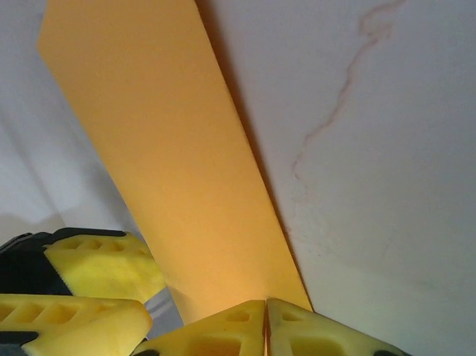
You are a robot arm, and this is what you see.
### Give the along-axis distance from the fingertip plane to the orange-yellow paper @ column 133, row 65. (Unit: meters)
Approx. 0.018 m.

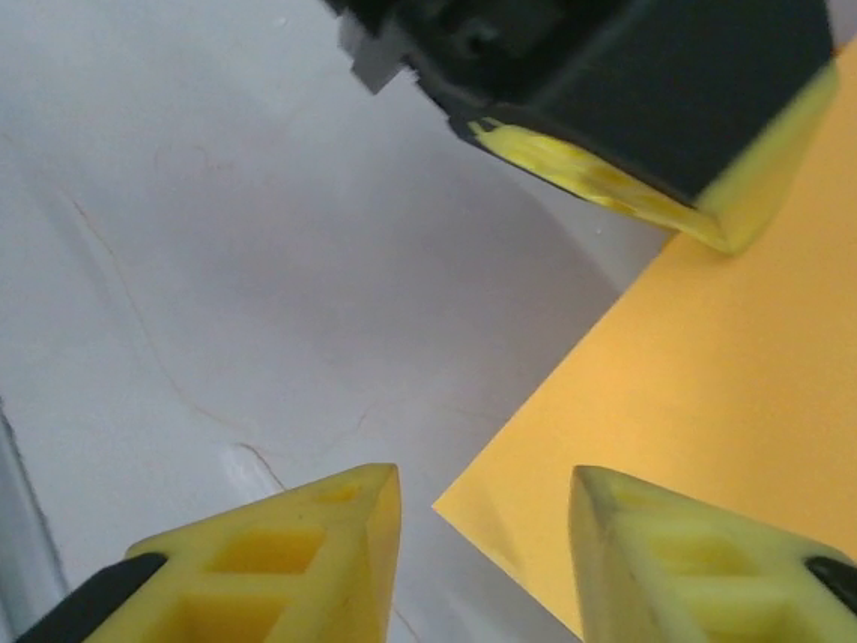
### Give the along-axis distance from the fingertip plane to the orange-yellow paper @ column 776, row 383. (Unit: meters)
Approx. 0.038 m.

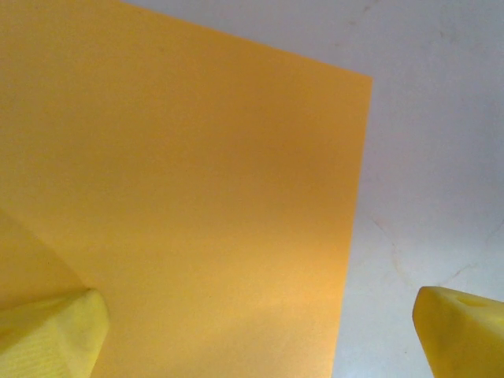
### Give the along-axis distance from the fingertip plane to the orange-yellow paper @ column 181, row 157. (Unit: meters)
Approx. 0.024 m.

